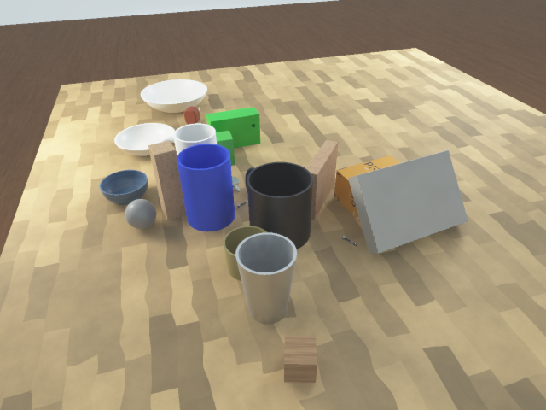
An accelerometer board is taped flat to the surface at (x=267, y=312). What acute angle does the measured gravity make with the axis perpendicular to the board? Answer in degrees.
84
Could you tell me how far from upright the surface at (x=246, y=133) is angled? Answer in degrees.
0
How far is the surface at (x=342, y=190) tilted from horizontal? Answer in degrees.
90
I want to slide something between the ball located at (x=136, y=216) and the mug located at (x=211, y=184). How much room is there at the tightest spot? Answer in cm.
4
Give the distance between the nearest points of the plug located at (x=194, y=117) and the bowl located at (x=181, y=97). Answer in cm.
1
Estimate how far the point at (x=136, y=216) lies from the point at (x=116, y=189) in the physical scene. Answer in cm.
13
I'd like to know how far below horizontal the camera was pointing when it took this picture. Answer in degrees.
36
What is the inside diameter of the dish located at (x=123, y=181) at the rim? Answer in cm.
7
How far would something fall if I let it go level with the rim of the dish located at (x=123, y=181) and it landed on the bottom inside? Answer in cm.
3
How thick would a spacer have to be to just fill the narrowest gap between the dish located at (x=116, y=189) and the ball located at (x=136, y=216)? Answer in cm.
3
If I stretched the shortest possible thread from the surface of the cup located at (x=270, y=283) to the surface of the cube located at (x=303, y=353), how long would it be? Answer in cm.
4
